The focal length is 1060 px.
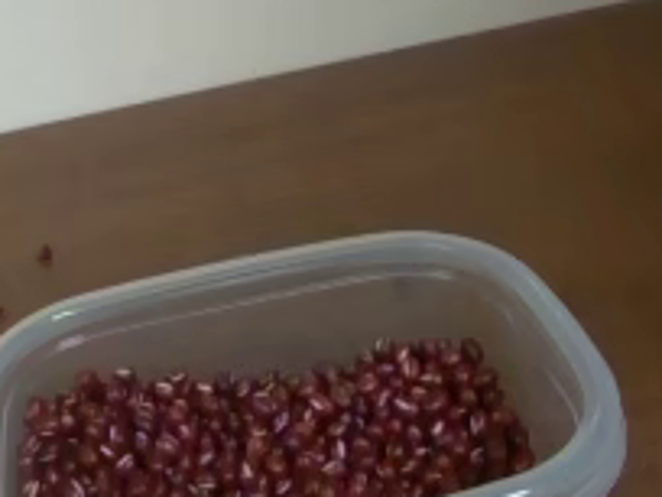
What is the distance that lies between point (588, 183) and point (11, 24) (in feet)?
1.049

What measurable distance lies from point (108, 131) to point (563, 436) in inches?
15.25

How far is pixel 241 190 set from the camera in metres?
0.517

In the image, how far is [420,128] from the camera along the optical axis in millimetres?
557

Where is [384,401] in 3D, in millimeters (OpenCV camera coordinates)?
(14, 44, 314)

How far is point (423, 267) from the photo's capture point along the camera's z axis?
0.319m

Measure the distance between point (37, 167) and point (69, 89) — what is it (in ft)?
0.214

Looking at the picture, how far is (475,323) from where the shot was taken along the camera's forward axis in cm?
31.6

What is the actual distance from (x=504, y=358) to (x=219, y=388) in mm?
83

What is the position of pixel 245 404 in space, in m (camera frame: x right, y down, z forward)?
(-0.026, 0.046, 0.313)

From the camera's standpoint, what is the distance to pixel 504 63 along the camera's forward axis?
613 millimetres

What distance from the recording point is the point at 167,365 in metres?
0.318

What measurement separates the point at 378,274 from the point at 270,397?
0.159 feet

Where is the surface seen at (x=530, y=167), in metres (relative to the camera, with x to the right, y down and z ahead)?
(0.089, -0.038, 0.510)

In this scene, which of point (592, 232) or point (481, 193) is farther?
point (481, 193)

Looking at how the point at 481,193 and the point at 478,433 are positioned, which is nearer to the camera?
the point at 478,433

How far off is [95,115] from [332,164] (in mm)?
166

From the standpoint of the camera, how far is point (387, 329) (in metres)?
0.328

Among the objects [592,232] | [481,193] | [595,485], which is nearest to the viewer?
[595,485]

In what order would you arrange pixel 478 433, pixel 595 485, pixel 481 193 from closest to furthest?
pixel 595 485 → pixel 478 433 → pixel 481 193

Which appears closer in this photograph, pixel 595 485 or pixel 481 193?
pixel 595 485

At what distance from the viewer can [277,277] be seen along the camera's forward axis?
31.9cm

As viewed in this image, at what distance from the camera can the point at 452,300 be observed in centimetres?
31.9
